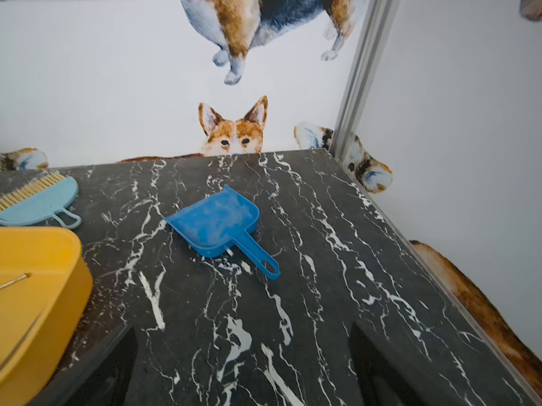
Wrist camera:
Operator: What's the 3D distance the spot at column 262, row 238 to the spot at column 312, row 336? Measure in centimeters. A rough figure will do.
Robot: around 14 cm
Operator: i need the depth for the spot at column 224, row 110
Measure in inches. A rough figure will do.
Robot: around 19 in
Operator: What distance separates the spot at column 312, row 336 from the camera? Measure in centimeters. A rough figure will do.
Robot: around 25 cm
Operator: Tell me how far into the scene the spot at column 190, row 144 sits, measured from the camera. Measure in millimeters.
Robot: around 500 mm
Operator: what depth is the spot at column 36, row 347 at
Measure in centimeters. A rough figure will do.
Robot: around 16 cm
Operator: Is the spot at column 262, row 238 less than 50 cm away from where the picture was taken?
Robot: yep
